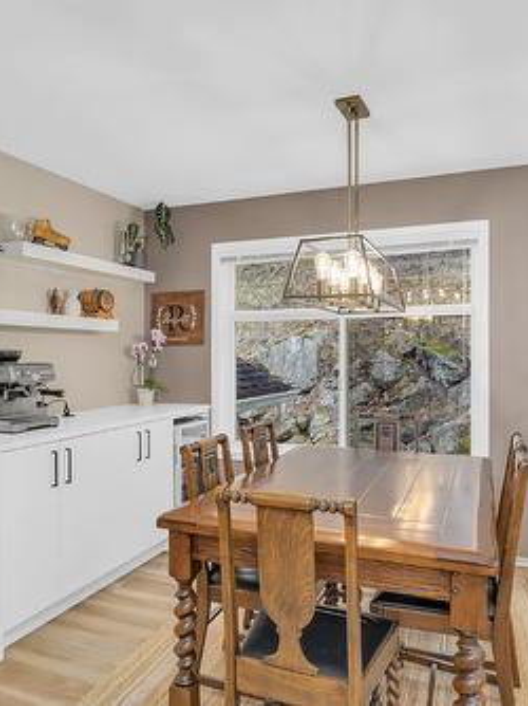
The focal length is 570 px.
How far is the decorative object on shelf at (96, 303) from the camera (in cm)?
391.1
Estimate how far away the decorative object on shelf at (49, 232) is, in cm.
345.7
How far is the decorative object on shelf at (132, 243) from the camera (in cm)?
435.9
